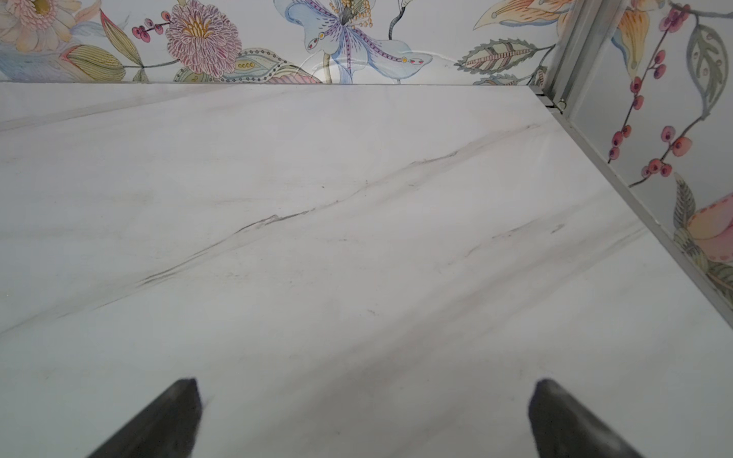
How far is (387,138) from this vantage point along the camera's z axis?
1.115ft

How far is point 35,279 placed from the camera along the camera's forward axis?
21.6 cm

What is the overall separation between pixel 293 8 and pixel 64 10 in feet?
0.874

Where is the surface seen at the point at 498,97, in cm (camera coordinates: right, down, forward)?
(16.1, -15.1, 41.0)

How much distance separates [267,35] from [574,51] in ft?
1.283

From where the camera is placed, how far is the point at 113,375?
0.182m

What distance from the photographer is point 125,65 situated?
42.3cm

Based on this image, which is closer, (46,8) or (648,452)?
(648,452)

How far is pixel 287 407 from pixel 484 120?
1.063ft

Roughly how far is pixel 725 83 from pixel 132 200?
49.7 cm

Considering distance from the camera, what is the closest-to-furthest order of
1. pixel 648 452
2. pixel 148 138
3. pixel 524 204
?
1. pixel 648 452
2. pixel 524 204
3. pixel 148 138

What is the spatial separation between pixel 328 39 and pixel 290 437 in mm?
408

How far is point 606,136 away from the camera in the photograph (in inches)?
16.21

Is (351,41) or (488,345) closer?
(488,345)

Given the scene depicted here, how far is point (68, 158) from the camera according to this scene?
0.979ft

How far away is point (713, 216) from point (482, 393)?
281mm

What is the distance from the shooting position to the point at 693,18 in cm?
30.6

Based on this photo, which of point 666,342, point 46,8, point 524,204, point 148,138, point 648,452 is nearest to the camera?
point 648,452

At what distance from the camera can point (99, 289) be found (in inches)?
8.42

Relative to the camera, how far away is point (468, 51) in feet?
1.451

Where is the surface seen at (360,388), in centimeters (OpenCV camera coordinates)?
(-0.3, 7.7, 18.4)

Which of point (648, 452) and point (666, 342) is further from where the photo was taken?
point (666, 342)

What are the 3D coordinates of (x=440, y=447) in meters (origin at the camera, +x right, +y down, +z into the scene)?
(0.035, 0.096, 0.169)
